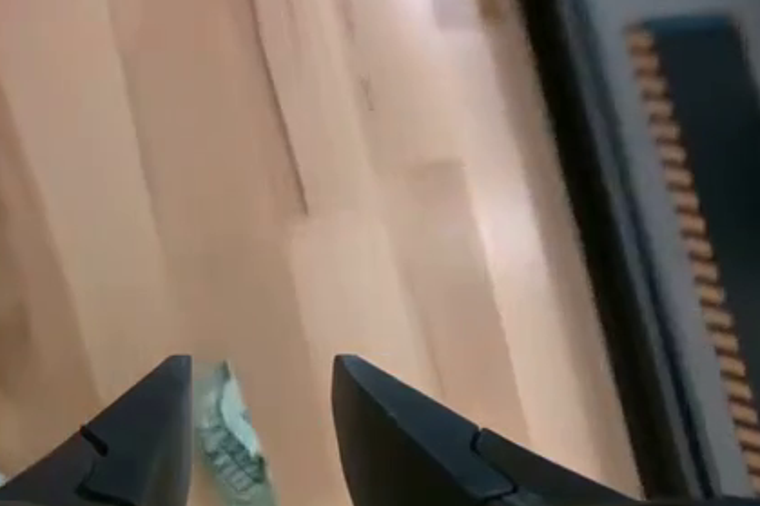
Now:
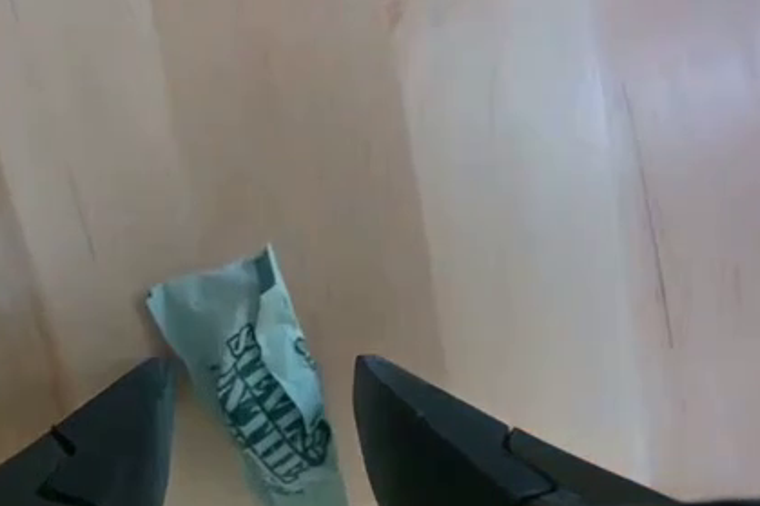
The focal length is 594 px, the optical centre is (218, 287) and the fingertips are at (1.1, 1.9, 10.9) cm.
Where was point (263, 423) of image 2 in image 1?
[227, 459]
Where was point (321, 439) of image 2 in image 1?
[259, 468]
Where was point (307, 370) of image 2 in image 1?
[250, 428]
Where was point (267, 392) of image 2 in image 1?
[228, 441]
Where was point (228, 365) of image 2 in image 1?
[206, 426]
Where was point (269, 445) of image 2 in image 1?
[231, 471]
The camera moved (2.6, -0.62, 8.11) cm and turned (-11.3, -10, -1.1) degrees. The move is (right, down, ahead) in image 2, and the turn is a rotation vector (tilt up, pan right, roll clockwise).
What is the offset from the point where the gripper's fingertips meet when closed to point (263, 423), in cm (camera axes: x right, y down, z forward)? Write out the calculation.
In image 1: (227, 459)
Lens distortion: small
Corrected for the turn = (227, 459) rotated by (11.3, 10, 1.1) degrees = (328, 340)
Shift in y = 340 − 423 = -83 px
Pixels from centre = 340 − 287 = 53 px
Depth = (focal length × move down − pixels from centre × move ahead) ÷ shift = (594 × (-0.62) − 53 × 8.11) ÷ (-83) = (-368.28 − 429.83) ÷ (-83) = -798.11 ÷ (-83) = 9.6 cm
Right of the camera = (x − centre x) × depth ÷ focal length = (263 − 218) × 9.6 ÷ 594 = 0.7 cm
Down from the camera = (y − centre y) × depth ÷ focal length = (423 − 287) × 9.6 ÷ 594 = 2.2 cm
From the fingertips = (right, down, depth) − fingertips = (0.7, 2.2, 9.6) − (1.1, 1.9, 10.9) = (-0.4, 0.3, -1.3) cm
If I closed now, would that point be between the fingertips? yes
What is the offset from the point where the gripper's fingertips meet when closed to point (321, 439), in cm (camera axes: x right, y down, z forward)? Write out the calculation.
In image 1: (259, 468)
Lens distortion: small
Corrected for the turn = (259, 468) rotated by (11.3, 10, 1.1) degrees = (360, 350)
Shift in y = 350 − 439 = -89 px
Pixels from centre = 350 − 287 = 63 px
Depth = (focal length × move down − pixels from centre × move ahead) ÷ shift = (594 × (-0.62) − 63 × 8.11) ÷ (-89) = (-368.28 − 510.93) ÷ (-89) = -879.21 ÷ (-89) = 9.9 cm
Right of the camera = (x − centre x) × depth ÷ focal length = (321 − 218) × 9.9 ÷ 594 = 1.7 cm
Down from the camera = (y − centre y) × depth ÷ focal length = (439 − 287) × 9.9 ÷ 594 = 2.5 cm
From the fingertips = (right, down, depth) − fingertips = (1.7, 2.5, 9.9) − (1.1, 1.9, 10.9) = (0.6, 0.6, -1.0) cm
If I closed now, would that point be between the fingertips? yes
